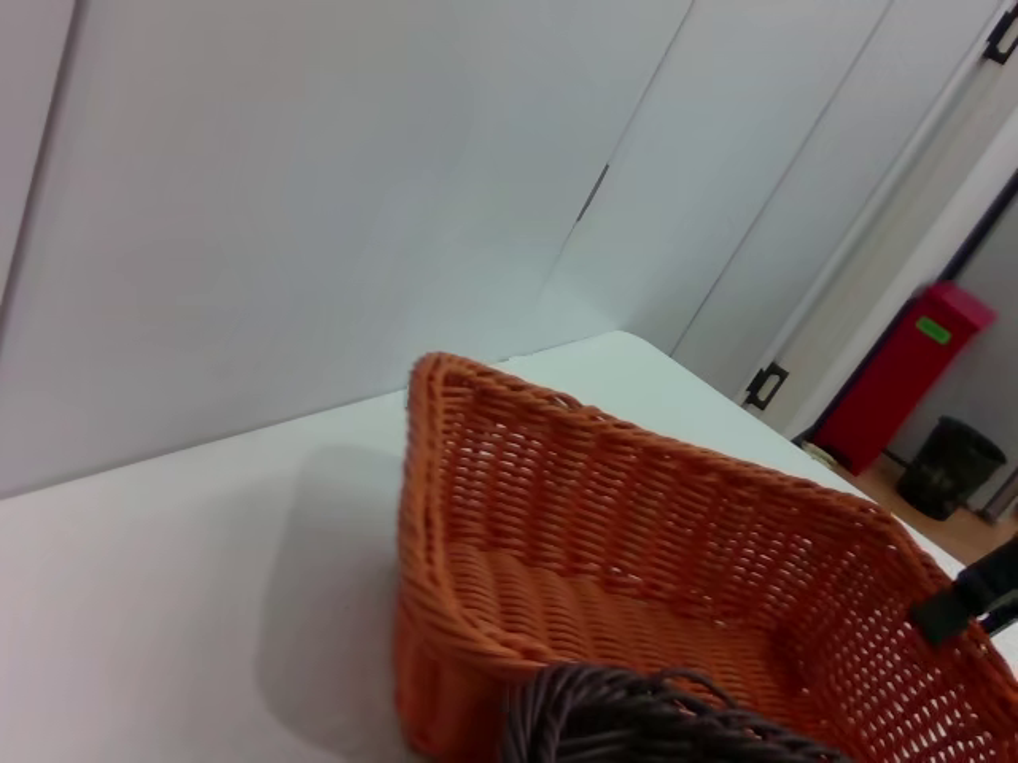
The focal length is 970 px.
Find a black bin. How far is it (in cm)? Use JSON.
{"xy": [951, 466], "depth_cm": 308.8}
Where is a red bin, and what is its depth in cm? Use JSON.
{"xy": [909, 374], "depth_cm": 298.6}
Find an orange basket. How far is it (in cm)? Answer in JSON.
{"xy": [635, 557], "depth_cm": 54.5}
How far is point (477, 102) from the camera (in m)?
0.482
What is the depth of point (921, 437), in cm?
323.4
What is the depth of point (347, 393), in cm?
59.3
